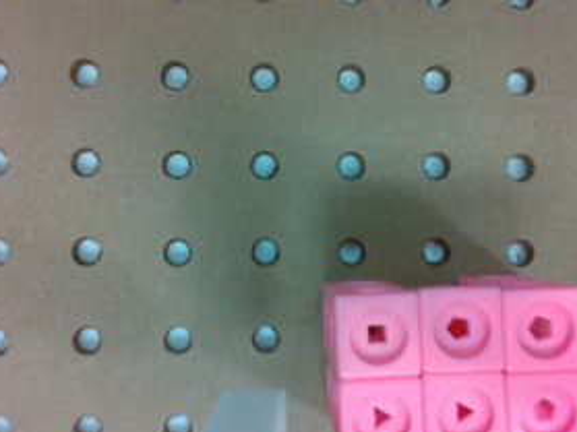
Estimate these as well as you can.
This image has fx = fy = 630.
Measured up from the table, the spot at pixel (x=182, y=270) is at 0.0 inches.
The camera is 7.3 inches above the table.
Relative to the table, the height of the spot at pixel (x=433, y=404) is 1.6 inches.
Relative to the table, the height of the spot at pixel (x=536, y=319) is 1.4 inches.
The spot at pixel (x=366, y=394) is 1.6 inches above the table.
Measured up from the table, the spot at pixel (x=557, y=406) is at 1.5 inches.
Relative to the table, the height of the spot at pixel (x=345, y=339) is 1.6 inches.
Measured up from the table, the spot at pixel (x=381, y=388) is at 1.6 inches.
